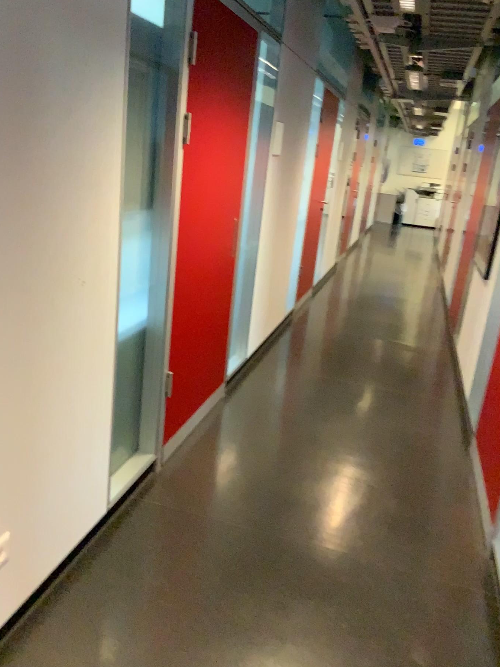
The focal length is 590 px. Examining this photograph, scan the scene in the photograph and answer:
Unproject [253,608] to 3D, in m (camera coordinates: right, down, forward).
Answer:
(0.01, 0.94, 2.05)

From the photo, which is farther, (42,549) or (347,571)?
(347,571)

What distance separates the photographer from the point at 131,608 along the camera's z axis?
199 cm

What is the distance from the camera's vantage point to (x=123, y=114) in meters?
1.92

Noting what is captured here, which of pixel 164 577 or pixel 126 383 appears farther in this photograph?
pixel 126 383

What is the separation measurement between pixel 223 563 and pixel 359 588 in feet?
1.68

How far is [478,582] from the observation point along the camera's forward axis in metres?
2.31

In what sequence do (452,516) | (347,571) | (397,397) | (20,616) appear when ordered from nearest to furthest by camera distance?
(20,616), (347,571), (452,516), (397,397)

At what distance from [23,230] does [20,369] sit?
14.9 inches

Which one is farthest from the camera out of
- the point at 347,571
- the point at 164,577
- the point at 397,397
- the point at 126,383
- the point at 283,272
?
the point at 283,272

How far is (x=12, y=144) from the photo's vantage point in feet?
4.60

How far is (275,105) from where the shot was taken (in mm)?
3803

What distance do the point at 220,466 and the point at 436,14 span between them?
2.65m

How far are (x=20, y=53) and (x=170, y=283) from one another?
1.30m

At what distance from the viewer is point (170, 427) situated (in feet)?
9.75

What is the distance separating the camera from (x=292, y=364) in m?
4.49

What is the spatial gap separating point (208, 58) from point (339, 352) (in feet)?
9.55

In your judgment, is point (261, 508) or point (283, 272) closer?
point (261, 508)

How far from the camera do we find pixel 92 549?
7.46ft

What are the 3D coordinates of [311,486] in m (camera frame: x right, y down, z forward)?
(0.30, 0.73, 2.85)

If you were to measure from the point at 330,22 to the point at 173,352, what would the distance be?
137 inches

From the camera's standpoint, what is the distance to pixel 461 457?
327 centimetres

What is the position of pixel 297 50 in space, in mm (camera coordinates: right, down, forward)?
(335, -1981, 4088)
